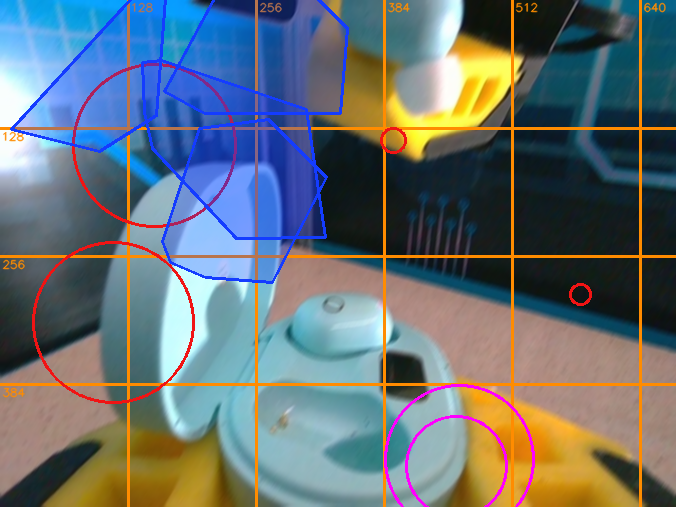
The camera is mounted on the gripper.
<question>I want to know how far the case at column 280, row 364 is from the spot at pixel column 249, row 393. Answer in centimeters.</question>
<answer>1.0 cm</answer>
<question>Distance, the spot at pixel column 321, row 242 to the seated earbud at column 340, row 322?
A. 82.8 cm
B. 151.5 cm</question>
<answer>A. 82.8 cm</answer>
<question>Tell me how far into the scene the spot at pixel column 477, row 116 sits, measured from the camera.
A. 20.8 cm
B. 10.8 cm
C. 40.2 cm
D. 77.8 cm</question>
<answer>B. 10.8 cm</answer>
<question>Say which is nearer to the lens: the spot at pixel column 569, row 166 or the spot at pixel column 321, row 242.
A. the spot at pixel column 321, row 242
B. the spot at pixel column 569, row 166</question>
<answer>B. the spot at pixel column 569, row 166</answer>
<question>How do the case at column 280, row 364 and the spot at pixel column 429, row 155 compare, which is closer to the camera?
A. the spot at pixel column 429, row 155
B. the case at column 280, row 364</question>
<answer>B. the case at column 280, row 364</answer>
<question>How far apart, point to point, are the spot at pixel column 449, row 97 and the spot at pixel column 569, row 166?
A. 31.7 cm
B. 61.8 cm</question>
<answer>B. 61.8 cm</answer>
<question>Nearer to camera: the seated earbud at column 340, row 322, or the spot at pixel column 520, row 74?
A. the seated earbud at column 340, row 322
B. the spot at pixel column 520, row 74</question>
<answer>A. the seated earbud at column 340, row 322</answer>
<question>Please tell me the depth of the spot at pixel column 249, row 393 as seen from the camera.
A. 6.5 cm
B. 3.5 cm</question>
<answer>A. 6.5 cm</answer>
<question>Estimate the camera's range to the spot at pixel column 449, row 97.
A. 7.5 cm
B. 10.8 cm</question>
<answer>A. 7.5 cm</answer>
